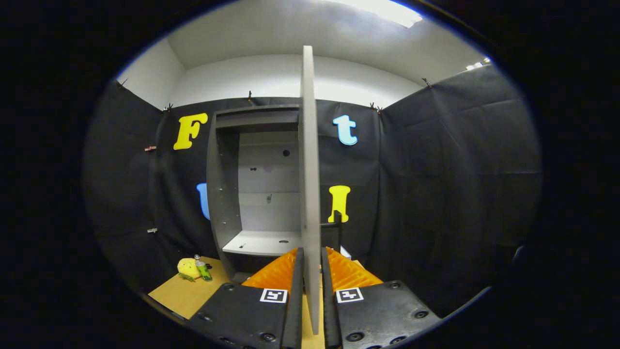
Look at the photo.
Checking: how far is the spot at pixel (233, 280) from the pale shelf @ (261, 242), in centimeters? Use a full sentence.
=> Taking depth into account, the spot at pixel (233, 280) and the pale shelf @ (261, 242) are 26.1 centimeters apart.
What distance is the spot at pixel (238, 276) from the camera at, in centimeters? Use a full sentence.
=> The camera is separated from the spot at pixel (238, 276) by 53.5 centimeters.
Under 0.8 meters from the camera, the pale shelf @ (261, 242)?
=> yes
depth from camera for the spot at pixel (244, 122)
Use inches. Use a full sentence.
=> The depth of the spot at pixel (244, 122) is 20.1 inches.
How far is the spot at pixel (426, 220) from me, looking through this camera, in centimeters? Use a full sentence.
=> Relative to the camera, the spot at pixel (426, 220) sits at a depth of 74.2 centimeters.
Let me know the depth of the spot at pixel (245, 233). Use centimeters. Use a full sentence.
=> The camera sees the spot at pixel (245, 233) at a depth of 69.8 centimeters.
